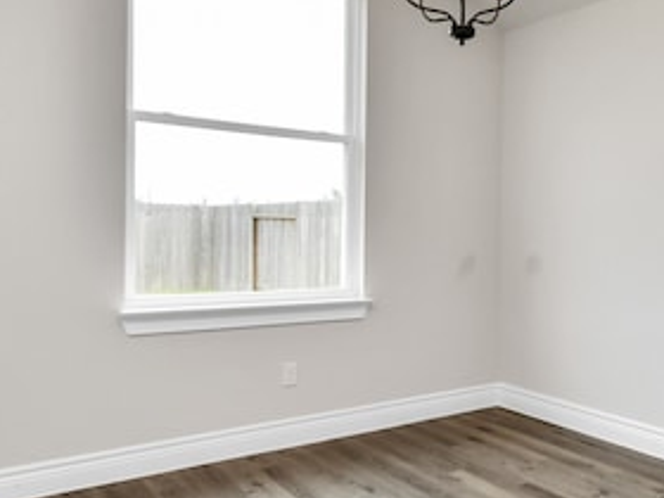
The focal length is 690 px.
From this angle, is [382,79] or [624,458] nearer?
[624,458]

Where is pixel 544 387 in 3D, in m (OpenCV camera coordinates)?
(1.30, 0.85, 4.04)

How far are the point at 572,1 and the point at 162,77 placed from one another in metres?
2.21

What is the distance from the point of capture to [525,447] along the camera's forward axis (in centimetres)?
354

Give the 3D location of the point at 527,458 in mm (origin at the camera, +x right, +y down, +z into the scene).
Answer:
(992, 1057, 3358)

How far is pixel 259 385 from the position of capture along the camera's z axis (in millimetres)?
3668

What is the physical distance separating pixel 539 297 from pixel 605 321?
0.53m

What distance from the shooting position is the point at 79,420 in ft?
10.8

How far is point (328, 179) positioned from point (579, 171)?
1.43 m

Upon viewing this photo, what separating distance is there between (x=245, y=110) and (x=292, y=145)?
302mm

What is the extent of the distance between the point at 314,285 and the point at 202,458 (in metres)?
1.00

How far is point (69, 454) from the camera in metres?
3.28

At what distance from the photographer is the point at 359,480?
3210 mm

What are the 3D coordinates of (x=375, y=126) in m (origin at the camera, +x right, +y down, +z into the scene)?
(0.27, -0.69, 3.94)

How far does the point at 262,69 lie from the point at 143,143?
2.34 feet

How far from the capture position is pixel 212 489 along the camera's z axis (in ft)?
10.5

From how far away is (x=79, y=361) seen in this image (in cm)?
329

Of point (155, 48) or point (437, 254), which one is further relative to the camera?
point (437, 254)

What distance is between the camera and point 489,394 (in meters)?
4.35

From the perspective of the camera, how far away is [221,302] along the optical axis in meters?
3.58
